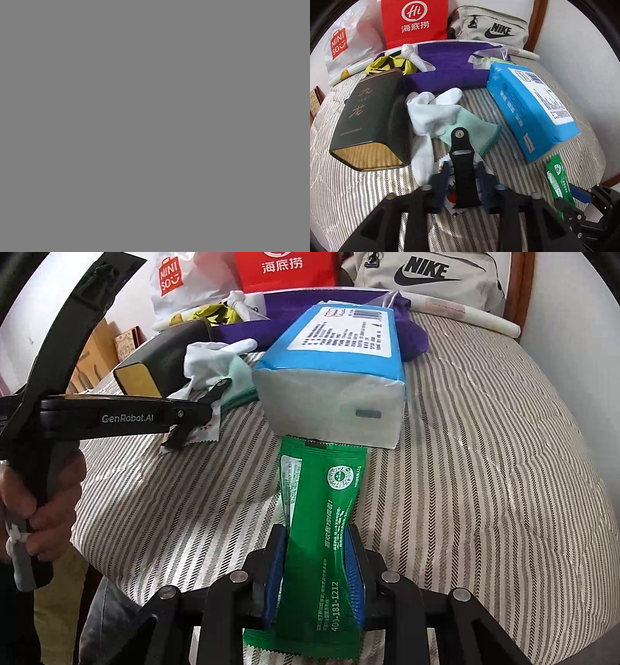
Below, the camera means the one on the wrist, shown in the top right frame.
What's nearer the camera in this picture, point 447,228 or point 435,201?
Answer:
Point 435,201.
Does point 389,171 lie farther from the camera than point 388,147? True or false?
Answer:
True.
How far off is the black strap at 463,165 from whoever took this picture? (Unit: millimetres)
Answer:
114 mm.
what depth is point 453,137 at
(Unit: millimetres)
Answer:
119 mm.
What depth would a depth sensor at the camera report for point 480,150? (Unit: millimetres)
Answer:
133 mm.
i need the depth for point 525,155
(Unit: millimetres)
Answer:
139 mm.
